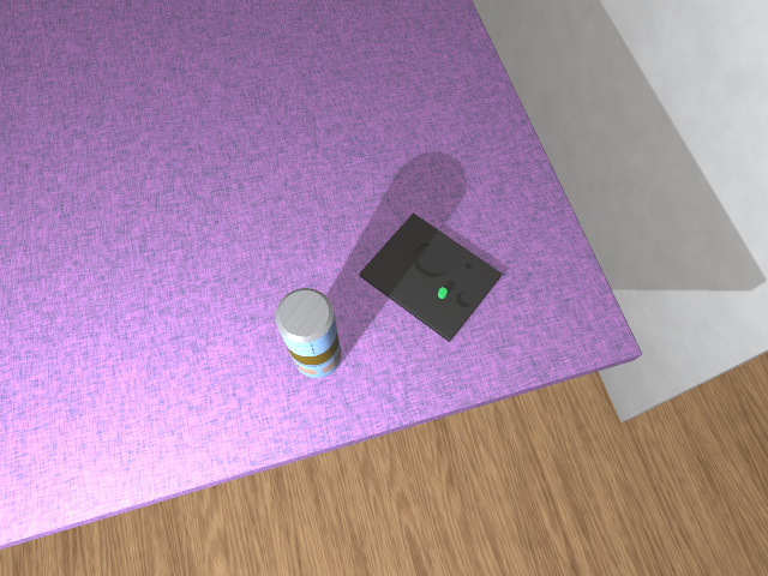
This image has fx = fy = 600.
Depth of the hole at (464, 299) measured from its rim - 0.5 centimetres
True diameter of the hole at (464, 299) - 1.9 centimetres
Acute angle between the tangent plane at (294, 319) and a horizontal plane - 0 deg
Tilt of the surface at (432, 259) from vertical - 90 deg
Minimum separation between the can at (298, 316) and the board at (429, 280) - 7.7 centimetres
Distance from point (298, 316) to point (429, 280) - 20.3 centimetres
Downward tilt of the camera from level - 67 deg
